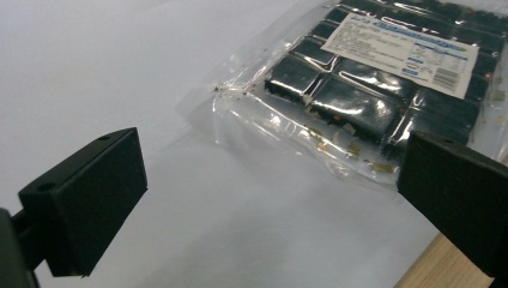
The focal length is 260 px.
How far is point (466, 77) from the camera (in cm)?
16.7
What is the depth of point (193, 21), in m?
0.250
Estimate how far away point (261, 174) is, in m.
0.156
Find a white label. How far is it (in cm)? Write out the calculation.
Position in the image: (433, 60)
Opposite edges: (335, 30), (470, 73)
Size in pixels = sqrt((470 - 335)^2 + (73 - 30)^2) = 142 px
True size: about 9.4 cm
Depth = focal length * true size / size in pixels = 260 * 9.4 / 142 = 17.2 cm
